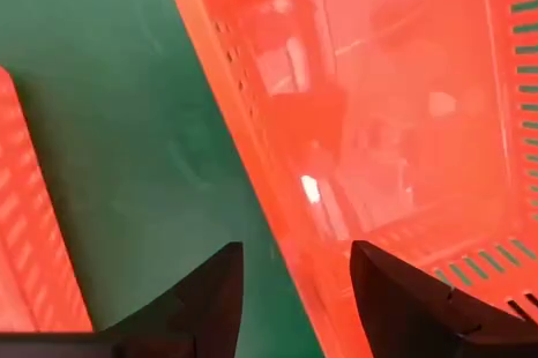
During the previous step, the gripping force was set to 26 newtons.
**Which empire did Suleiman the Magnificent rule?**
Suleiman the Magnificent ruled the Ottoman Empire.

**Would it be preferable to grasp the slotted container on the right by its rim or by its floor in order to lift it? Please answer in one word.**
Rim.

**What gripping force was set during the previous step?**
The gripping force was set to 26 newtons.

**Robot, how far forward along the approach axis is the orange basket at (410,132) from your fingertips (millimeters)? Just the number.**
44

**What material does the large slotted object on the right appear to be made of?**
It appears to be made of plastic.

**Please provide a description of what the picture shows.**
The picture shows a glossy orange basket with slotted sides on a green surface, part of another orange slotted object at the left edge, and the dark fingers of a gripper at the bottom.

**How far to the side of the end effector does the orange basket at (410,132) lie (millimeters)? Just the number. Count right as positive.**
+46

